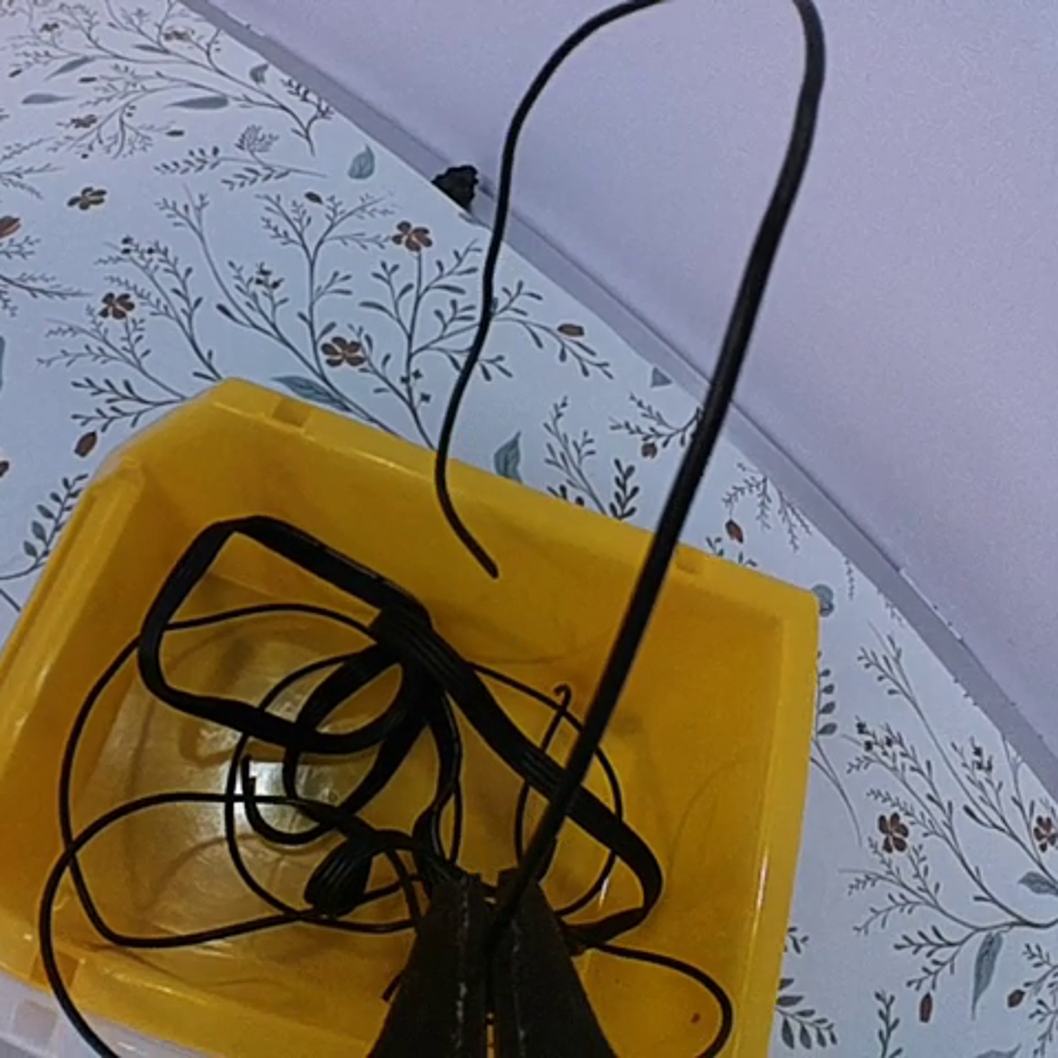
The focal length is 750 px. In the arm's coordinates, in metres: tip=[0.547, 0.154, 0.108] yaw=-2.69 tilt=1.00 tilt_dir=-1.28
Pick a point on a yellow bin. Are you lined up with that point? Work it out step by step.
Yellow bin: pixel (708, 737)
Spot straight below the gripper: (396, 919)
Gap right in the image ≈ 0.067 m
Gap up in the image ≈ 0.039 m
Image right, in the arm's axes = (cos(yaw), sin(yaw)) = (cos(-2.69), sin(-2.69)) = (-0.900, -0.436)
Image up, in the arm's axes = (-sin(yaw), cos(yaw)) = (0.436, -0.900)
Move = gap right × image right + gap up × image up = 0.067 × (-0.900, -0.436) + 0.039 × (0.436, -0.900) = (-0.043, -0.064) m
Goal = tip + move = (0.547, 0.154) + (-0.043, -0.064) = (0.504, 0.090) m
Length of the move = √((-0.043)² + (-0.064)²) = 0.077 m
Lined up (within 0.02 m)? 0.077 ≥ 0.02, so no
